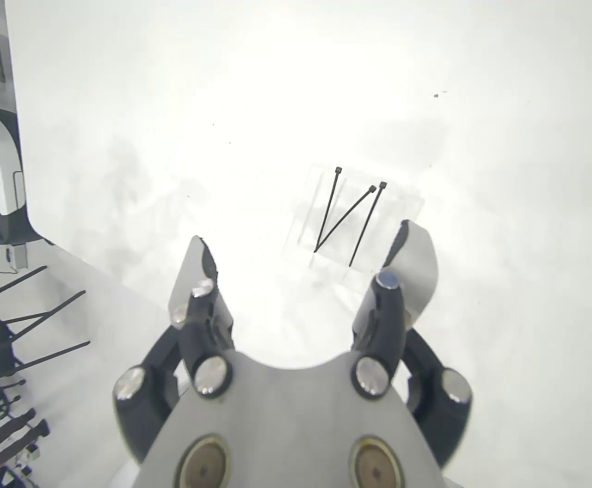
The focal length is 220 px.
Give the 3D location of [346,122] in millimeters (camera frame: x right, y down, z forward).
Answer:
(44, -104, 194)

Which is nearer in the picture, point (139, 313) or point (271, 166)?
point (271, 166)

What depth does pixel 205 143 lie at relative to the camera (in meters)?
0.242

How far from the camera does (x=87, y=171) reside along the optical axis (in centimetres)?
30.7

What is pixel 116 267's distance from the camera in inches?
13.38

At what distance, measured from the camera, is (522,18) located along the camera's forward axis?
0.470ft

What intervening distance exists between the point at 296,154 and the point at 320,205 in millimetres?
59

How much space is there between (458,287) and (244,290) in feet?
0.787

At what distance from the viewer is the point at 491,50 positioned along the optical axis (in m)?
0.153

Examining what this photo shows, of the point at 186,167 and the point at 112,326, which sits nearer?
the point at 186,167

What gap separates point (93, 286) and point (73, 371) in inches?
54.35

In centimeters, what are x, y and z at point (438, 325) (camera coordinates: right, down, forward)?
(14.3, 9.4, 21.4)

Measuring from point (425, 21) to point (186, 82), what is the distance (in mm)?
234

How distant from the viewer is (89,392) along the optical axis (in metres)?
2.159

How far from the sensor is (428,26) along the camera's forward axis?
0.523 feet

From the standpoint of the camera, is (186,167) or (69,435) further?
(69,435)

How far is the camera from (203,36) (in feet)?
0.694

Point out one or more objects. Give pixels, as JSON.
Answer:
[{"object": "clear sheet", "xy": [409, 205]}]
